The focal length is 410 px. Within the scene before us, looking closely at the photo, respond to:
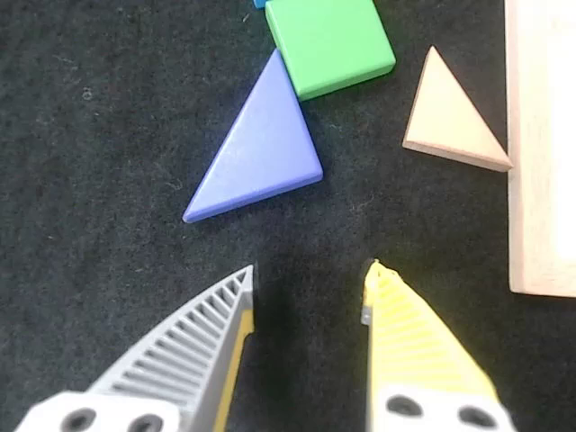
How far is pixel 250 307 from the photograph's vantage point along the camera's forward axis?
115mm

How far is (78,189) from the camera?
14.5 cm

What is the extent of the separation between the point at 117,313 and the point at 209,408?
0.07 meters

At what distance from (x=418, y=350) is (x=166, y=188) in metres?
0.10

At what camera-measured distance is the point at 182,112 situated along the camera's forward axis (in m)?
0.15

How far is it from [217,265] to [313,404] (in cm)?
5.4

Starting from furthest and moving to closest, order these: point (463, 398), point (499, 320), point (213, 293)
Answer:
1. point (499, 320)
2. point (213, 293)
3. point (463, 398)

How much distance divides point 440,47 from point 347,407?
127 mm

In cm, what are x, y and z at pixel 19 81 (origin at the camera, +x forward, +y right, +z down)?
(15.2, -9.6, -4.8)

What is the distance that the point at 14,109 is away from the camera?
15.1 cm

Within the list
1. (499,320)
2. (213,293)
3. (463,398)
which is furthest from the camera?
(499,320)

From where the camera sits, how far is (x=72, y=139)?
0.486 feet

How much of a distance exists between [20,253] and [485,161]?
0.16m

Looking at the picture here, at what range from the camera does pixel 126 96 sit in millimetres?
149

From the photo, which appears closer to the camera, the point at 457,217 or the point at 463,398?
the point at 463,398

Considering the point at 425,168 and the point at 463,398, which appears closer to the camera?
the point at 463,398

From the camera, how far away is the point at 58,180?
0.479 ft

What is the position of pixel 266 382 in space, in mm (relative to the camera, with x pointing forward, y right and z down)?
(133, -4, 56)

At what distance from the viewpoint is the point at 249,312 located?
116 millimetres

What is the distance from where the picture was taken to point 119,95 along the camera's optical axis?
0.15m

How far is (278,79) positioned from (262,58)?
0.02m

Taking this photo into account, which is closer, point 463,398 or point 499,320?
point 463,398

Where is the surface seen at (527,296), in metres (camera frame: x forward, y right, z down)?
(0.133, 0.080, 0.028)
